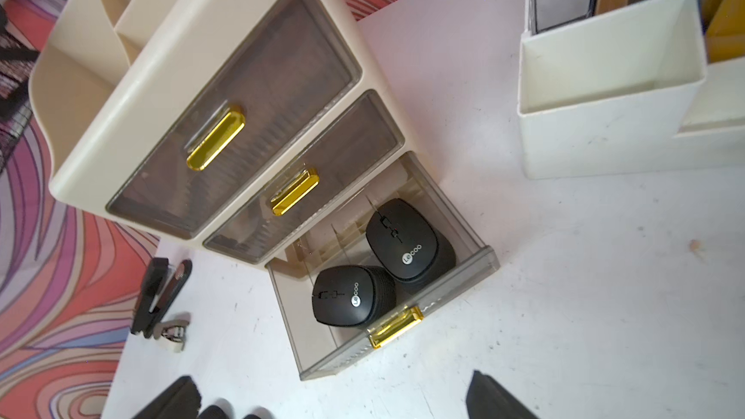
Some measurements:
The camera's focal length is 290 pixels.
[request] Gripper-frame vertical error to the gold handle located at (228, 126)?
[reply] The gripper should go 5.8 cm up.
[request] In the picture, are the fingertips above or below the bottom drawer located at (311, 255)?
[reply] The fingertips appear below the bottom drawer located at (311, 255) in the picture.
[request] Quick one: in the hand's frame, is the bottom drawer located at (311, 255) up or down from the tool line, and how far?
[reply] It's 10.9 cm down.
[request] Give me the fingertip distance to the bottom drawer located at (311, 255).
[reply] About 28.0 cm.
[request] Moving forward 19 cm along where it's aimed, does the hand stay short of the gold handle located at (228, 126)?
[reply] no
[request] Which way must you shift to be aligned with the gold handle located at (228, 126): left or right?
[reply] I'd say left.
